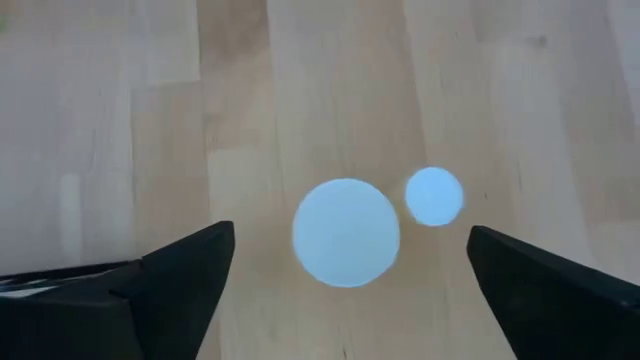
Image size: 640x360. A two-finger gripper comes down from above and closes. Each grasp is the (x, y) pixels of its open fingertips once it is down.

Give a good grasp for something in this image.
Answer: [[427, 150], [434, 250]]

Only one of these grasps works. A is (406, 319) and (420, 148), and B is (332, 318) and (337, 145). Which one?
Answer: B

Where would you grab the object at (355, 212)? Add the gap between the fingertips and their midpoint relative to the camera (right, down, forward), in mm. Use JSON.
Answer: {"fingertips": [[314, 292], [365, 168]], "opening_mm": 67, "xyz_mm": [9, 23, 162]}

